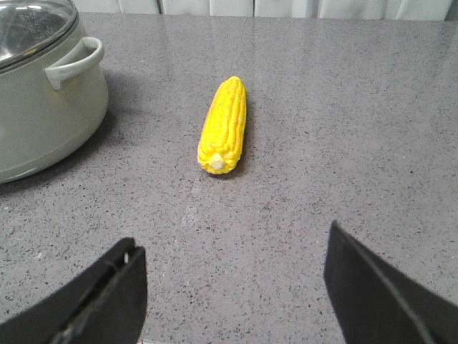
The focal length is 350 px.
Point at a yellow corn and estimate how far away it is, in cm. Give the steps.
Position in the image: (222, 139)
Edge pixels: (206, 120), (243, 130)
Apparent size = sqrt((243 - 206)^2 + (130 - 120)^2) = 38 px
Physical size ≈ 4.4 cm
Distance = focal length * physical size / apparent size = 350 * 4.4 / 38 = 40.5 cm
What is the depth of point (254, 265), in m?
0.316
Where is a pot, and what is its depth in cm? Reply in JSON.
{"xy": [53, 84], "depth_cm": 35.4}
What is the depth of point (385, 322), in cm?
7.6
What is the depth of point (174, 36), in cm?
66.6
